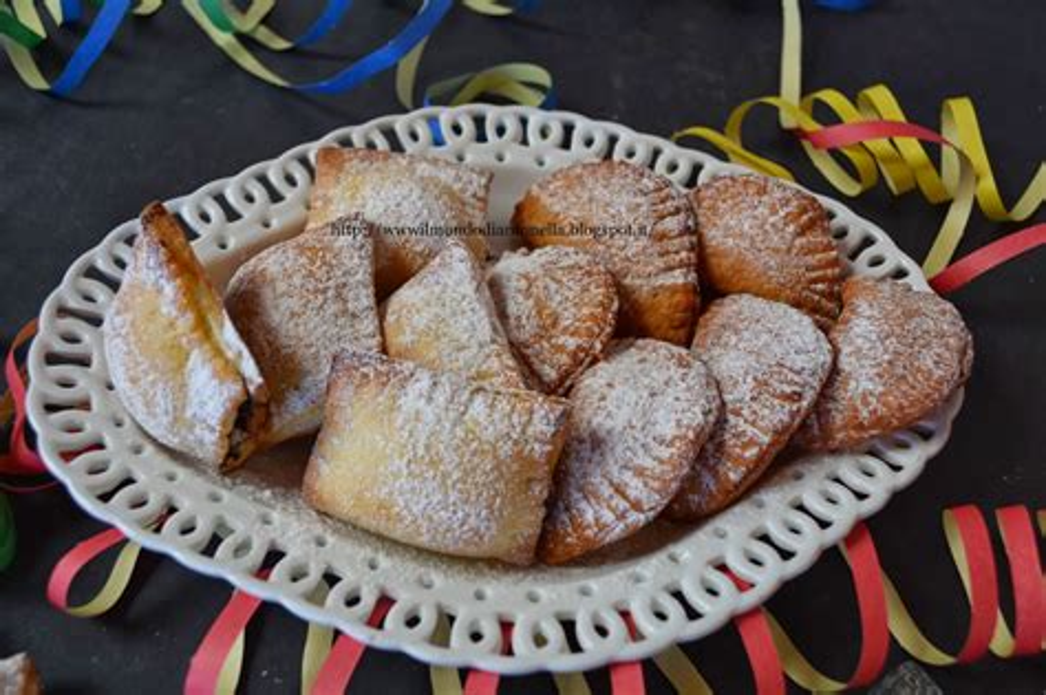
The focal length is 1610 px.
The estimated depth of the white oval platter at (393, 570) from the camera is 559 mm.
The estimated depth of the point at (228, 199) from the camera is 673 mm.
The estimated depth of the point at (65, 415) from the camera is 587 mm.
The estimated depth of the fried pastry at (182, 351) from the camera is 579 mm.
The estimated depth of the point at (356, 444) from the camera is 571 mm.
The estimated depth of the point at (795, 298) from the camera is 657 mm.
